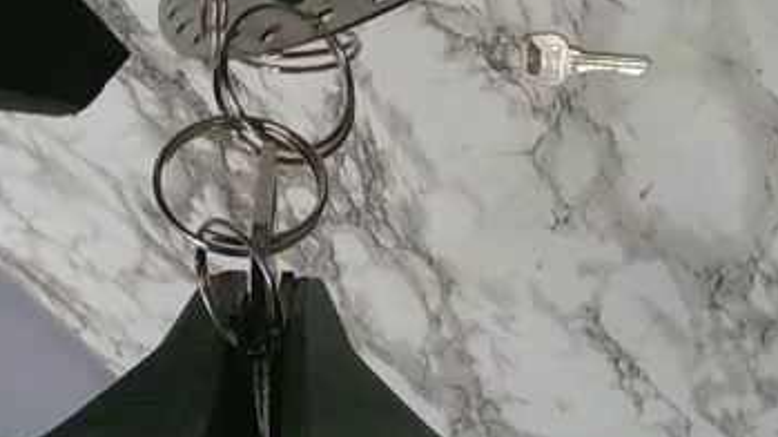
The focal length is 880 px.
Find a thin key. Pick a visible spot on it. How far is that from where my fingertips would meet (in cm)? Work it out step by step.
Where the fingertips would meet: pixel (268, 298), depth ≈ 14.9 cm
Thin key: pixel (556, 63), depth ≈ 38.1 cm
Forward = object depth − fingertip depth = 38.1 − 14.9 = 23.2 cm
Right of the fingertips ≈ 11.5 cm
Down from the fingertips ≈ -7.3 cm
Straight-line distance = √(forward² + right² + down²) = √(23.2² + 11.5² + (-7.3)²) = 26.9 cm
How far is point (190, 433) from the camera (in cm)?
8.2
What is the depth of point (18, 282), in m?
0.757
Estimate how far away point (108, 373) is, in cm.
83.2
